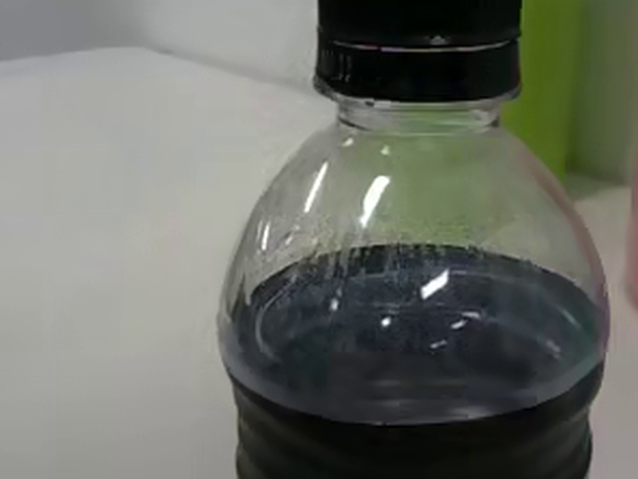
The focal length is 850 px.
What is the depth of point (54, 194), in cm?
55.0
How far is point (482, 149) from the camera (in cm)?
13.0
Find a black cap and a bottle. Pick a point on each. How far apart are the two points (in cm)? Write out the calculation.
Black cap: at (411, 16), depth ≈ 11.4 cm
Bottle: at (413, 349), depth ≈ 12.5 cm
Gap in the image plane ≈ 4.5 cm
Depth gap = 12.5 − 11.4 = 1.1 cm
Total distance = √(gap in the image plane² + depth gap²) = √(4.5² + 1.1²) = 4.6 cm
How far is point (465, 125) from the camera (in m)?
0.13
